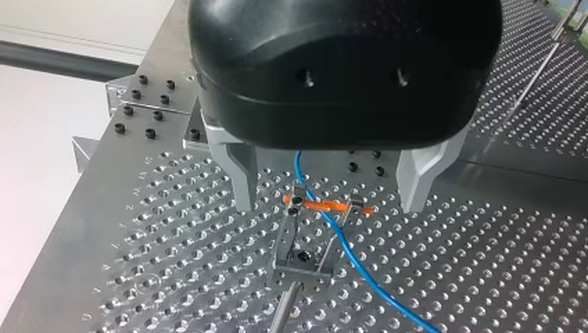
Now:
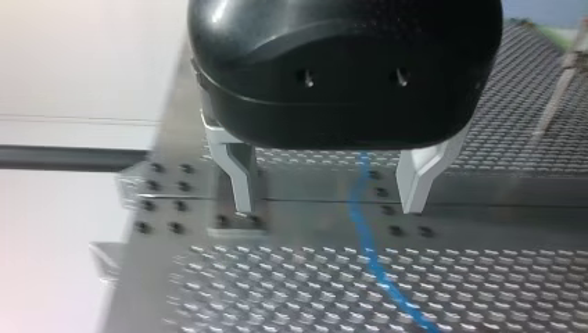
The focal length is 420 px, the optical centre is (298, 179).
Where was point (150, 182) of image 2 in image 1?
[135, 91]
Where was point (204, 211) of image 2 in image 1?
[181, 124]
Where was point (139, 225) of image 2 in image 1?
[118, 126]
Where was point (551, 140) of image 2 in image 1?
[528, 113]
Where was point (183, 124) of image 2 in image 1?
[175, 45]
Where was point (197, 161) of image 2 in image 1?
[182, 80]
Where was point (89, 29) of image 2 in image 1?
out of view
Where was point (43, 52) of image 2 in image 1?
out of view
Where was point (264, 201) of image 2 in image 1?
hidden
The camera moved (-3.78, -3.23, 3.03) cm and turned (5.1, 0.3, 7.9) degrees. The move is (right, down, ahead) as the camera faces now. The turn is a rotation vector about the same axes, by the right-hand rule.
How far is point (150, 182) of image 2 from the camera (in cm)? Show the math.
Match in image 1: (135, 91)
Lens distortion: small
Without the rotation = (135, 91) rotated by (-5.1, -0.3, -7.9) degrees = (127, 152)
Parallax in y = 152 - 182 = -30 px
Pixels from centre = 152 - 179 = -27 px
Depth = (focal length * move down - pixels from centre * move ahead) / parallax = (420 * (-3.23) - (-27) * 3.03) / (-30) = (-1356.6 - (-81.81)) / (-30) = -1274.79 / (-30) = 42.5 cm
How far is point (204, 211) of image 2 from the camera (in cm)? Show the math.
Match in image 1: (181, 124)
Lens distortion: small
Without the rotation = (181, 124) rotated by (-5.1, -0.3, -7.9) degrees = (175, 178)
Parallax in y = 178 - 211 = -33 px
Pixels from centre = 178 - 179 = -1 px
Depth = (focal length * move down - pixels from centre * move ahead) / parallax = (420 * (-3.23) - (-1) * 3.03) / (-33) = (-1356.6 - (-3.03)) / (-33) = -1353.57 / (-33) = 41.0 cm
